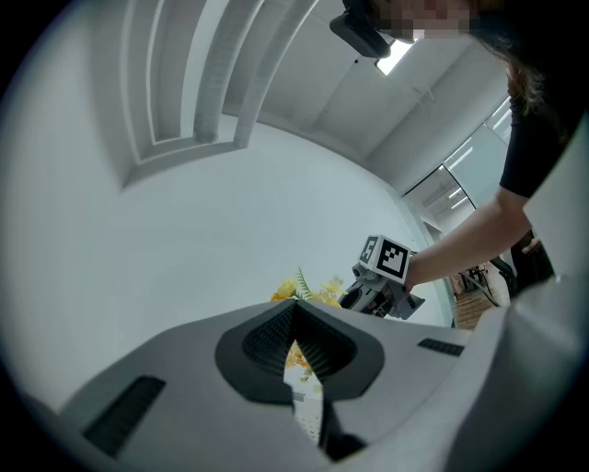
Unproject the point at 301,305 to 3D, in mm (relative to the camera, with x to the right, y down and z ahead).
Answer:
(4, 52, 94)

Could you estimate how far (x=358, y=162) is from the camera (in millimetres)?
2346

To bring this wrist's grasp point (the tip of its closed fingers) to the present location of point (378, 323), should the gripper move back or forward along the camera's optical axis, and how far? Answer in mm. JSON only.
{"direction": "back", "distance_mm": 46}

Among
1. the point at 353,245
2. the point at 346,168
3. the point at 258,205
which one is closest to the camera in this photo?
the point at 258,205

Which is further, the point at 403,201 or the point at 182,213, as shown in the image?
the point at 403,201

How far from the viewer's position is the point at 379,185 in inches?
69.00

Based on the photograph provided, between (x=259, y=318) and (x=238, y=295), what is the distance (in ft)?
1.271

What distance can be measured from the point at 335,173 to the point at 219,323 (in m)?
1.301

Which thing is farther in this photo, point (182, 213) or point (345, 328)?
point (182, 213)

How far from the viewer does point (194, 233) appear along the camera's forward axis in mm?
414

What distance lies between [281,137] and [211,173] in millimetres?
787

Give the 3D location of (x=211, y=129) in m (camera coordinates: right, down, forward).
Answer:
(-0.468, -0.580, 0.591)

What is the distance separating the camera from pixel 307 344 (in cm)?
8.5

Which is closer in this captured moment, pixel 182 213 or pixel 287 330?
pixel 287 330

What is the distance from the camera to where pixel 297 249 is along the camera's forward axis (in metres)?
0.579

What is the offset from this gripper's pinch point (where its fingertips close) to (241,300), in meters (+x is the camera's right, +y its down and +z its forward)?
(-0.176, 0.154, 0.281)

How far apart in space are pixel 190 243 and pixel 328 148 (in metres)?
2.261

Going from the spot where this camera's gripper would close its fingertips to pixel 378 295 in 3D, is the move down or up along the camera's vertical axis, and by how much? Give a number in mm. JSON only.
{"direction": "down", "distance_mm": 49}

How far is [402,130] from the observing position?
2028mm

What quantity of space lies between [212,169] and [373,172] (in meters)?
2.891

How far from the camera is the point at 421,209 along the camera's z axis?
120.86 inches

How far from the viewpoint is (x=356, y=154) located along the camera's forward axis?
2552 millimetres

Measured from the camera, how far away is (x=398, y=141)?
216.7 cm

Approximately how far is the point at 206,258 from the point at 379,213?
4.574 feet

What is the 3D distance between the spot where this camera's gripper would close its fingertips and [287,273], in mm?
409

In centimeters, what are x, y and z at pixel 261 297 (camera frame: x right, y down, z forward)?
(-11.1, 20.6, 42.4)

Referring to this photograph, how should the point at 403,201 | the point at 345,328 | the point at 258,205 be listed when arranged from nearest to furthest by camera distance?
the point at 345,328, the point at 258,205, the point at 403,201
